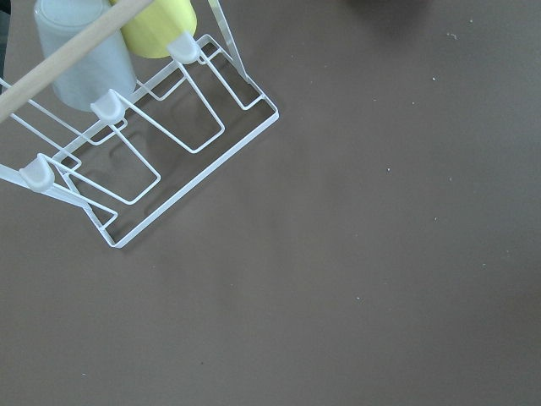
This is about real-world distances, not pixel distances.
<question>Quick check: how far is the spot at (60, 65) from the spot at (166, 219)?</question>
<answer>~188 mm</answer>
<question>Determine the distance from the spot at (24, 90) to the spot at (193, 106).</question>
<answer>~193 mm</answer>
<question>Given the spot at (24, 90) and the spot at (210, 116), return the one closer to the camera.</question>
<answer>the spot at (24, 90)</answer>
